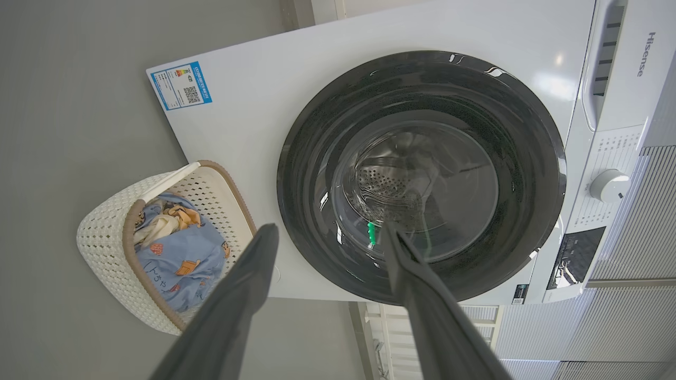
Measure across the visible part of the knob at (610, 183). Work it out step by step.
Physical size ≈ 5.3 cm
Edge pixels: (601, 201), (618, 170)
Size in pixels = sqrt((618 - 601)^2 + (201 - 170)^2) = 35 px
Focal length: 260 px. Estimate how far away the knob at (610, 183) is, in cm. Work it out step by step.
Depth = focal length * physical size / size in pixels = 260 * 5.3 / 35 = 39.4 cm
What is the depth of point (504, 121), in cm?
35.4
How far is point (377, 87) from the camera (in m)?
0.36
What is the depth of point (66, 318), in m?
0.32
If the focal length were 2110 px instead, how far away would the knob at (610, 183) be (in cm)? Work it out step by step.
Depth = focal length * physical size / size in pixels = 2110 * 5.3 / 35 = 319.5 cm
